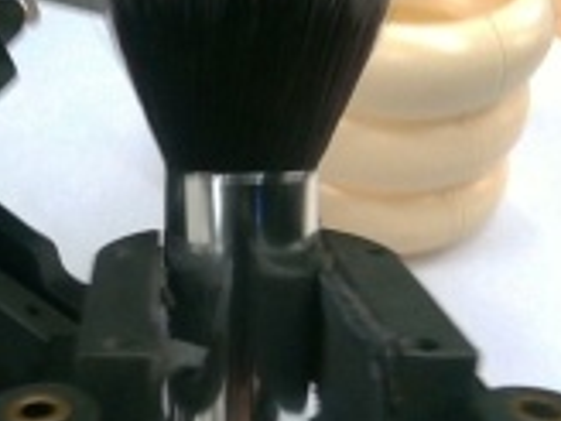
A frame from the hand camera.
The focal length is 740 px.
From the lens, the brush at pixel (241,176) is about 8.2 centimetres away.
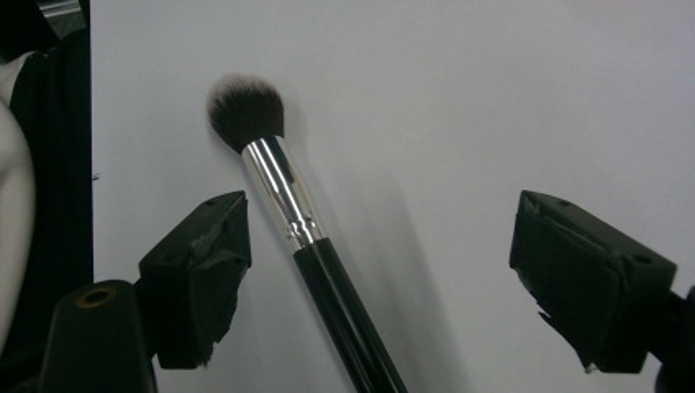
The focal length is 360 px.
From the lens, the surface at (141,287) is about 6.7 centimetres away.
